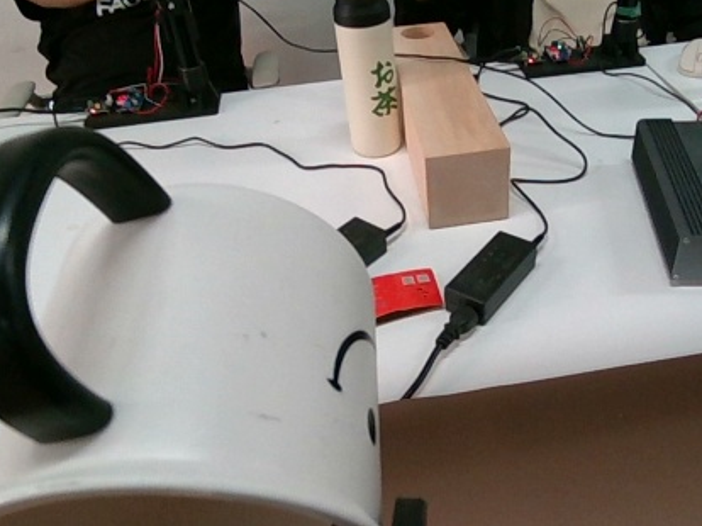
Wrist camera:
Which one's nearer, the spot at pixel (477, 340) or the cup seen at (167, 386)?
the cup seen at (167, 386)
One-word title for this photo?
Workbench
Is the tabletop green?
No, it's white.
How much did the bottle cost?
Can't tell from the photo.
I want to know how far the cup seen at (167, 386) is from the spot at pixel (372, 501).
0.048 m
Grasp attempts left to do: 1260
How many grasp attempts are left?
1260 grasp attempts
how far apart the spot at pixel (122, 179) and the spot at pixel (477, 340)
0.484 m
